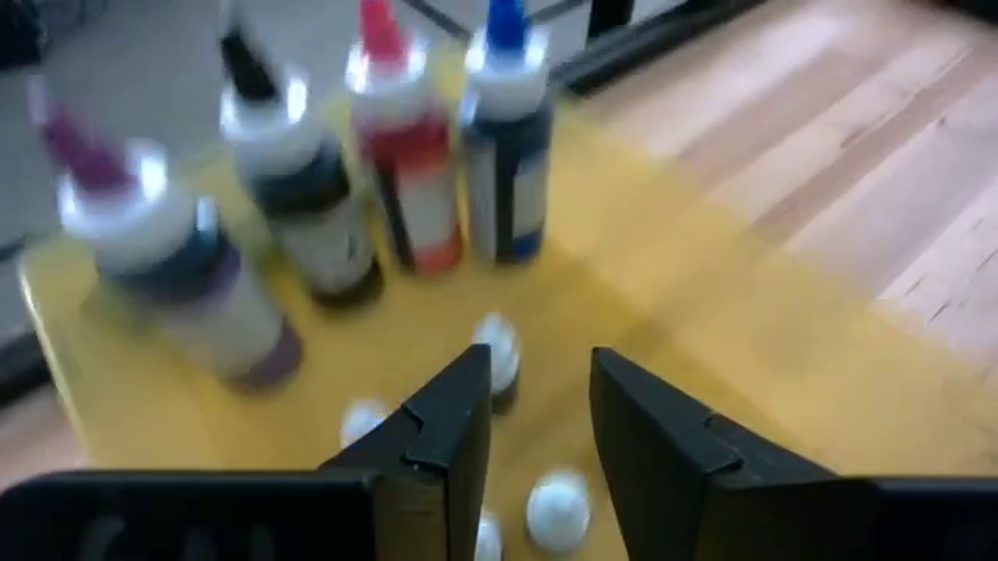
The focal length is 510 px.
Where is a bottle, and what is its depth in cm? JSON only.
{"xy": [396, 106], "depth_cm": 16.0}
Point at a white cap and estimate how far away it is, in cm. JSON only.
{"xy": [559, 499], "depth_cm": 13.5}
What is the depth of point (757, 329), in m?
0.214
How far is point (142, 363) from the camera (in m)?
0.197
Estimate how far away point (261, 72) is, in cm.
14.2
